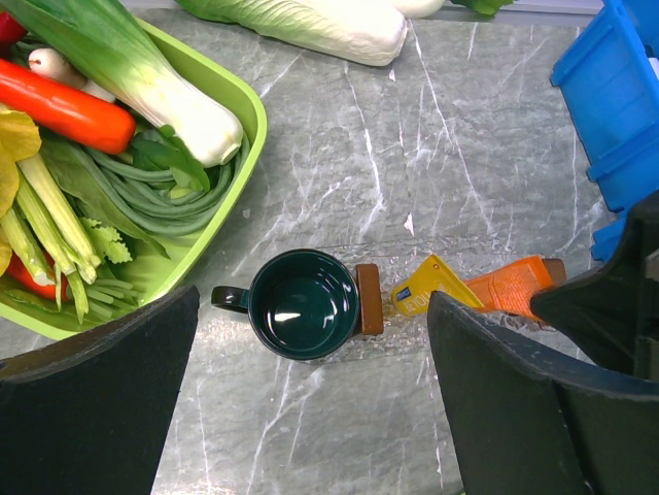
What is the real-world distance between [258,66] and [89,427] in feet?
1.561

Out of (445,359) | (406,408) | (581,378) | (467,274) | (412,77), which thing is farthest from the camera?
(412,77)

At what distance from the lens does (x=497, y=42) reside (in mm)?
532

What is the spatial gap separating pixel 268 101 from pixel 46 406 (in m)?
0.448

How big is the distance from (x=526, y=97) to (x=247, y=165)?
0.380 meters

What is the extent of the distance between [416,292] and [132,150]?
0.305m

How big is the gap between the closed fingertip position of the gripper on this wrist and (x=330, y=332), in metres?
0.248

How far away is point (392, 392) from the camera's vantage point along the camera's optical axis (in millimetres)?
394

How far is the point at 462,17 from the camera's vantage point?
54.1 cm

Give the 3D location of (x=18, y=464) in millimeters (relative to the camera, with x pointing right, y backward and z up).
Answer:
(-52, -67, -36)

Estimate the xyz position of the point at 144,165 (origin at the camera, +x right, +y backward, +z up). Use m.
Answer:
(-0.183, -0.400, 0.084)

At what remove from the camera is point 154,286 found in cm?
39.2

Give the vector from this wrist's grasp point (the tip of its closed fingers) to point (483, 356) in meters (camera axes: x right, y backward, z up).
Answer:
(0.043, 0.054, -0.007)

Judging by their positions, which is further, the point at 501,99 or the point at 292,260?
the point at 501,99

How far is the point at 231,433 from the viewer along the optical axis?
0.369 meters

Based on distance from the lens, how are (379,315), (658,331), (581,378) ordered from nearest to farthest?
(581,378), (658,331), (379,315)

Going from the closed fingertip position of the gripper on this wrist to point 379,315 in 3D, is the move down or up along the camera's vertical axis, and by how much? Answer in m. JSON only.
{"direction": "down", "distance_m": 0.035}

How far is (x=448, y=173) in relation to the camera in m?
0.468

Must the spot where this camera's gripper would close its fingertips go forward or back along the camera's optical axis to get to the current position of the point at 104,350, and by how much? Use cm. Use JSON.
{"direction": "back", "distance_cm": 6.1}

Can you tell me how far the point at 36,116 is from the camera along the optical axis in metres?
0.344

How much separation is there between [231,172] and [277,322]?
0.156 m

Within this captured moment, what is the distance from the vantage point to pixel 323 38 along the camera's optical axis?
1.496 feet

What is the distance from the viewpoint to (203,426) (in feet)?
1.207

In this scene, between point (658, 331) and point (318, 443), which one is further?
point (318, 443)

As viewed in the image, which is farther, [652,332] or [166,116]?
[166,116]

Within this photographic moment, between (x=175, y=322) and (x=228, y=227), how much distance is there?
30.4 centimetres

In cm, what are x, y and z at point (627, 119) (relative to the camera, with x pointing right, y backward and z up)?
(32.3, -43.0, 14.1)
